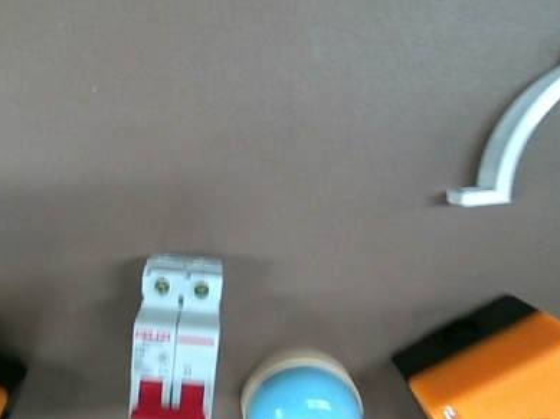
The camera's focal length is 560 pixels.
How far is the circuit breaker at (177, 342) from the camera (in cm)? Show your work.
True span ≈ 3.5 cm
Edge pixels: (133, 339), (218, 346)
Span in pixels = sqrt((218 - 133)^2 + (346 - 339)^2) = 85 px
Distance from the camera = focal length * true span / span in pixels = 560 * 3.5 / 85 = 23.1 cm
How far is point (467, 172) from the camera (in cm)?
27.3
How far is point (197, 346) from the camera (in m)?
0.232
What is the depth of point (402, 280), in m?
0.288
